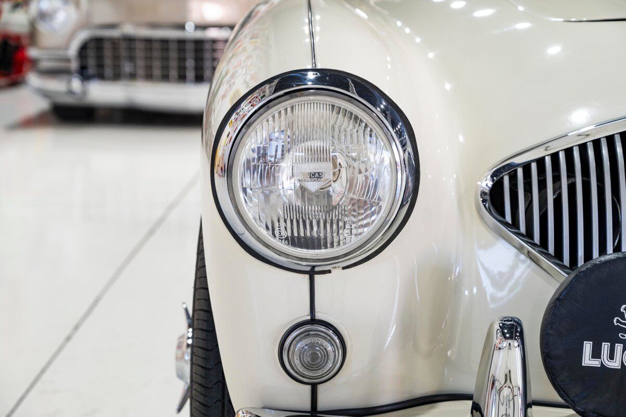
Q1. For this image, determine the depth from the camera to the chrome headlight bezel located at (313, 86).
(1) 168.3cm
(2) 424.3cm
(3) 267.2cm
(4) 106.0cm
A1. 4

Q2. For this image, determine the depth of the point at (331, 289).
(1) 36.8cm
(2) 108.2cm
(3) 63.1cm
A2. 2

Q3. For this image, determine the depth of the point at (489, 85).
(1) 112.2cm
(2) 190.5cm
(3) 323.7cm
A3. 1

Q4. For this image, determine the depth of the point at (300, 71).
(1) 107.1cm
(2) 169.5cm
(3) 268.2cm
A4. 1

